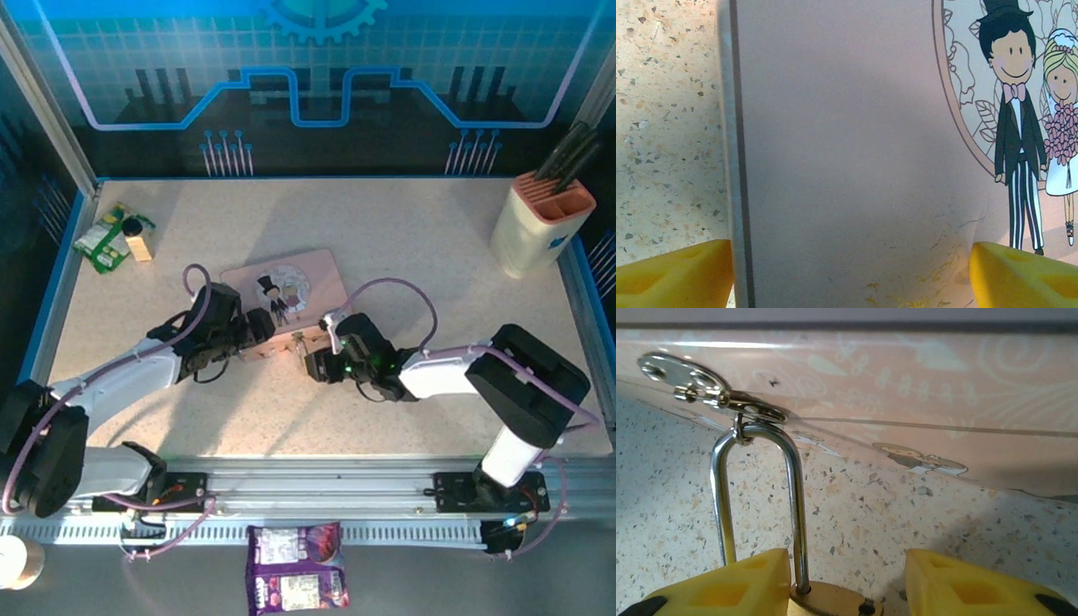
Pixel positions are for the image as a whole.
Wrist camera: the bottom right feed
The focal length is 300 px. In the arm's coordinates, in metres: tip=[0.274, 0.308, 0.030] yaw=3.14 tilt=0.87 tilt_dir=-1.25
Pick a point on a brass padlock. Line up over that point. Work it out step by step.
Brass padlock: at (831, 610)
Spot straight below the gripper: (867, 564)
Error right in the image ≈ -0.005 m
Error up in the image ≈ -0.012 m
Image right, in the arm's axes = (cos(yaw), sin(yaw)) = (cos(3.14), sin(3.14)) = (-1.000, 0.002)
Image up, in the arm's axes = (-sin(yaw), cos(yaw)) = (-0.002, -1.000)
Move = error right × image right + error up × image up = -0.005 × (-1.000, 0.002) + (-0.012) × (-0.002, -1.000) = (0.005, 0.012) m
Goal = tip + move = (0.274, 0.308) + (0.005, 0.012) = (0.279, 0.320) m
Distance to move = √(0.005² + 0.012²) = 0.013 m
Lined up to begin with (within 0.02 m)? 0.013 < 0.02, so yes
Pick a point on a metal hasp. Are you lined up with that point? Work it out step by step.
Metal hasp: at (681, 378)
Spot straight below the gripper: (867, 564)
Error right in the image ≈ -0.014 m
Error up in the image ≈ 0.036 m
Image right, in the arm's axes = (cos(yaw), sin(yaw)) = (cos(3.14), sin(3.14)) = (-1.000, 0.002)
Image up, in the arm's axes = (-sin(yaw), cos(yaw)) = (-0.002, -1.000)
Move = error right × image right + error up × image up = -0.014 × (-1.000, 0.002) + 0.036 × (-0.002, -1.000) = (0.014, -0.036) m
Goal = tip + move = (0.274, 0.308) + (0.014, -0.036) = (0.288, 0.272) m
Distance to move = √(0.014² + (-0.036)²) = 0.039 m
Lined up (within 0.02 m)? 0.039 ≥ 0.02, so no
